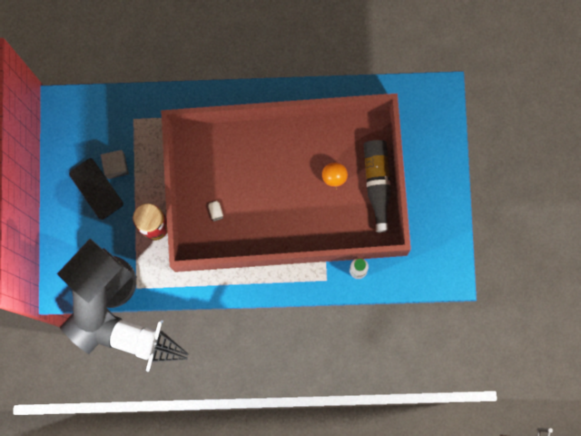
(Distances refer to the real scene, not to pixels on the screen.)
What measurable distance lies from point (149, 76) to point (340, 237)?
1.31 meters

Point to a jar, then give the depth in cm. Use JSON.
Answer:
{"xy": [151, 222], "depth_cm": 291.0}

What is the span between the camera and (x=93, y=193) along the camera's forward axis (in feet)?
10.08

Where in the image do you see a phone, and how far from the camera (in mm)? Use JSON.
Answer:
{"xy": [95, 189], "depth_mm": 3073}

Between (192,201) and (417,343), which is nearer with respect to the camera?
(192,201)

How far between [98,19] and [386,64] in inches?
39.83

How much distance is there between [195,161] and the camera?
3.08 meters

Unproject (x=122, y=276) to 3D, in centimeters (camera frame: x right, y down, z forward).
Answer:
(-41.4, 14.4, 289.7)

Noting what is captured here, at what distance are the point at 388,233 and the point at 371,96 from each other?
14.02 inches

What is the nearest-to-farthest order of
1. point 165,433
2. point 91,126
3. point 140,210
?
point 140,210 < point 91,126 < point 165,433

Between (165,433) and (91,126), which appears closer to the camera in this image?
(91,126)

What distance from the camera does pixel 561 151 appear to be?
398.7 cm

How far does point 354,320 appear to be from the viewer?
3.91 m

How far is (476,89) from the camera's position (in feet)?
13.22

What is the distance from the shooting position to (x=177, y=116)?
118.48 inches

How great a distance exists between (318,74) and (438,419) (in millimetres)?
1232

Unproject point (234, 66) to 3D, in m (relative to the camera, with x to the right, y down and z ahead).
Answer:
(-0.192, -0.521, 4.061)

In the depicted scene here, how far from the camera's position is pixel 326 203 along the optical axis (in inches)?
120.42

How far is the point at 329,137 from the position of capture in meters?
3.09
